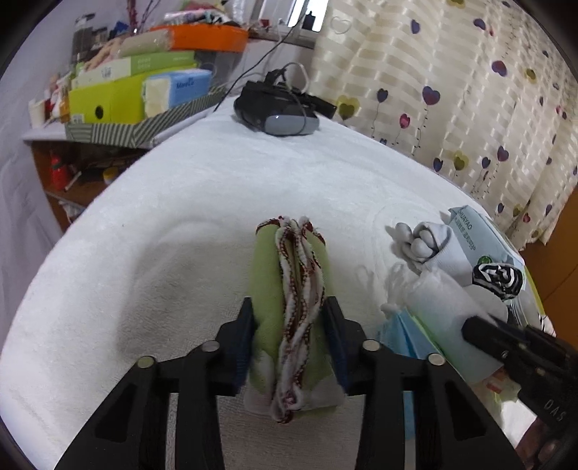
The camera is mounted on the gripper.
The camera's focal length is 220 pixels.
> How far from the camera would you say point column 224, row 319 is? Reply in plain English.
Close to 12.4 centimetres.
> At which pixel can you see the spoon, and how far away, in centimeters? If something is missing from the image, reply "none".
none
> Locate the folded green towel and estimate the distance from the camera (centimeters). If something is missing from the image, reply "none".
column 267, row 275, 11.0 centimetres
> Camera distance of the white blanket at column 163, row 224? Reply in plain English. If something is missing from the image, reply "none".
Somewhere near 15.6 centimetres.
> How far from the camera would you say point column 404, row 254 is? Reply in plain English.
Maybe 20.8 centimetres.
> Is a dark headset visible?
Yes
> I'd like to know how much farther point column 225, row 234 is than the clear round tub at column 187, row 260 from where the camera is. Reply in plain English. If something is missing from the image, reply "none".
none
